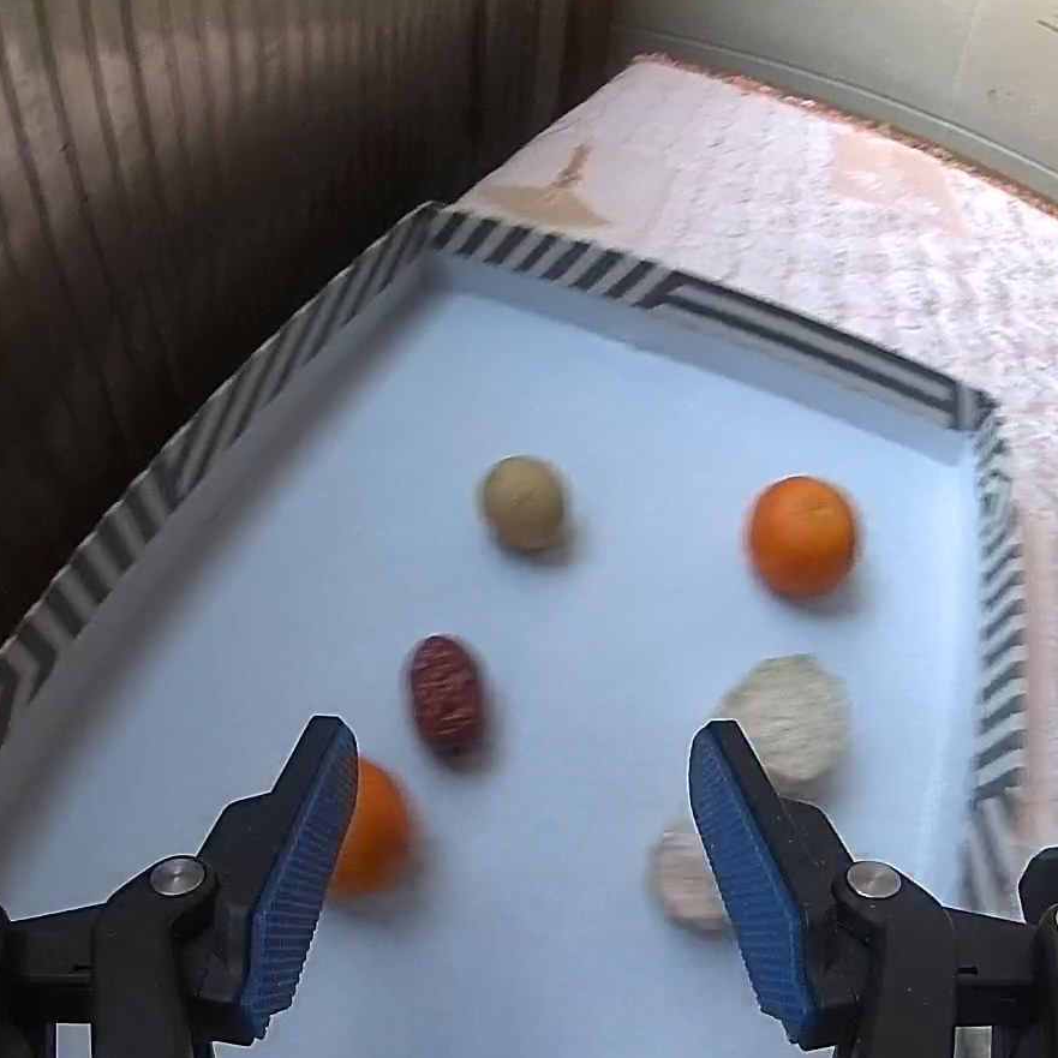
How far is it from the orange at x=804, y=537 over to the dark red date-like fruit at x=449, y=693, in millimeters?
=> About 100 millimeters apart.
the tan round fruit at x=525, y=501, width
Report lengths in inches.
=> That'd be about 0.9 inches.
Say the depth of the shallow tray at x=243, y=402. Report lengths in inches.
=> Its depth is about 7.8 inches.
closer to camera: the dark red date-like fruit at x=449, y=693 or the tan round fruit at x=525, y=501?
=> It's the dark red date-like fruit.
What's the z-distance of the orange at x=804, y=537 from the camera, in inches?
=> Approximately 7.4 inches.
